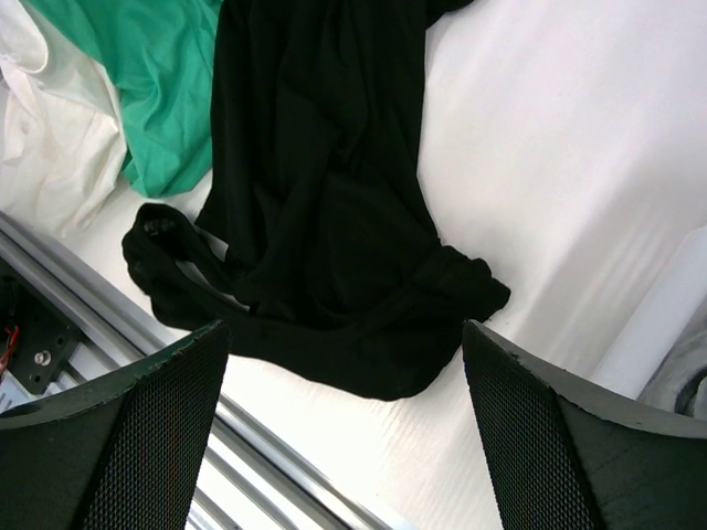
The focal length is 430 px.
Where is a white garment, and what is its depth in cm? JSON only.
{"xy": [64, 140], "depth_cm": 37.7}
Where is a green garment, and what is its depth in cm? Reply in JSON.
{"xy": [152, 46], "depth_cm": 34.0}
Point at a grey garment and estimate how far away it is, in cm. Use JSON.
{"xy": [676, 389], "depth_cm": 17.0}
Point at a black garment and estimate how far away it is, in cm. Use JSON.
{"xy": [357, 297], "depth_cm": 30.7}
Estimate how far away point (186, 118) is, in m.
0.350
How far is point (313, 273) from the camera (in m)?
0.320
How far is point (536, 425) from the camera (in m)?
0.091
